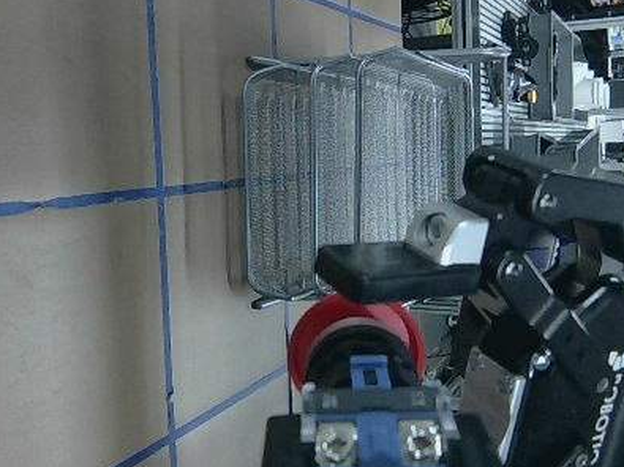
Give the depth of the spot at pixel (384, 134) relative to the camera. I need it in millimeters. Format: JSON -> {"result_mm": 824}
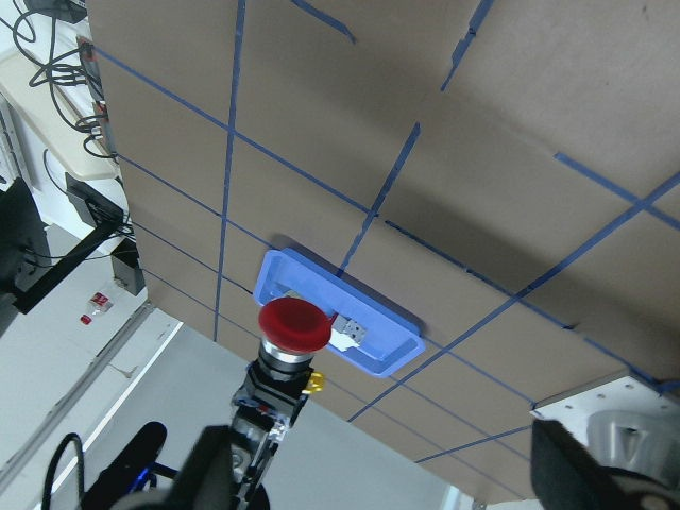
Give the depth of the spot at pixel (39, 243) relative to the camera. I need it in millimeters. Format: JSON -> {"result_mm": 1257}
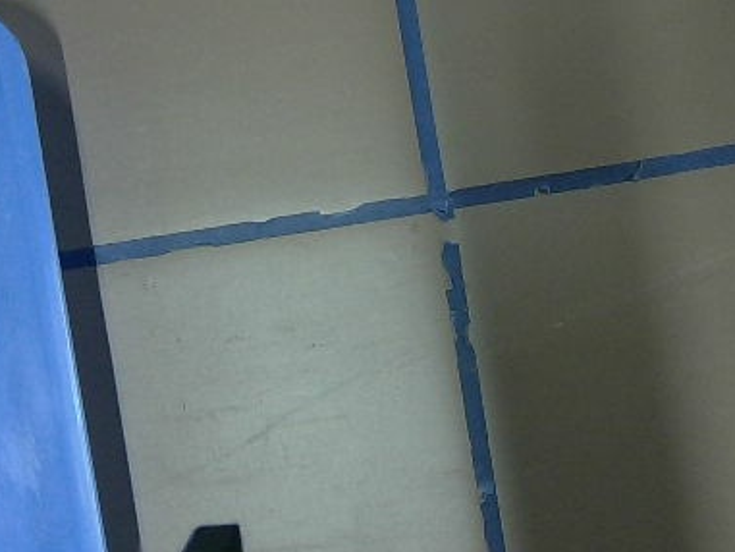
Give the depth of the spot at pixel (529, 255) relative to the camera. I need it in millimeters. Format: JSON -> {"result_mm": 461}
